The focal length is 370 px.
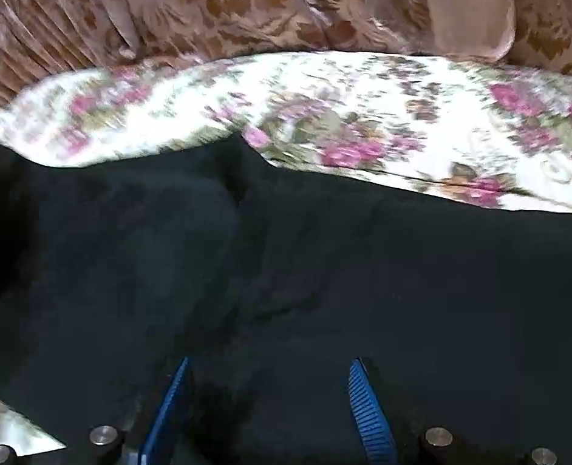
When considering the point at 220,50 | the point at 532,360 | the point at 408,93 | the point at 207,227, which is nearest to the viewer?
the point at 532,360

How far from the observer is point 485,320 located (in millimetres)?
161

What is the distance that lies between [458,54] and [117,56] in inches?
21.45

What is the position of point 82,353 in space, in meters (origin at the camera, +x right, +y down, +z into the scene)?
(-0.120, 0.070, 0.188)

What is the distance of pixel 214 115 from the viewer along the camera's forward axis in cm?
38.5

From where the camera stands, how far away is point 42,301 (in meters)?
0.215

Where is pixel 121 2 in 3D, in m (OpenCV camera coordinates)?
(-0.255, -0.377, 0.475)

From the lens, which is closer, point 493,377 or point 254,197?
point 493,377

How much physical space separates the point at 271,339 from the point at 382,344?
53mm

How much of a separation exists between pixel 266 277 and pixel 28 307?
0.172m

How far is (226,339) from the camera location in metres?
0.180

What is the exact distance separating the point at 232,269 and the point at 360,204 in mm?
83

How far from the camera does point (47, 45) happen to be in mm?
544

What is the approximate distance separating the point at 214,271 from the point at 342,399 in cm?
10.0

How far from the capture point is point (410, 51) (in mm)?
452

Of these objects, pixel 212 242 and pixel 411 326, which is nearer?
pixel 411 326

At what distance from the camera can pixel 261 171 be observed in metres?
0.248

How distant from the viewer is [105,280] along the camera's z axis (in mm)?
218

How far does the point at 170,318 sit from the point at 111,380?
0.163 feet

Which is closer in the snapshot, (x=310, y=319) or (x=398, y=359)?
(x=398, y=359)

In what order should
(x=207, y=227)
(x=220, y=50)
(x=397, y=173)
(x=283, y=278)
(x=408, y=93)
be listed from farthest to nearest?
(x=220, y=50)
(x=408, y=93)
(x=397, y=173)
(x=207, y=227)
(x=283, y=278)

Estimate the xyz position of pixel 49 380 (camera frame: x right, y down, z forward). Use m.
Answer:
(-0.143, 0.087, 0.180)

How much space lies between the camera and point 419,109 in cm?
33.8
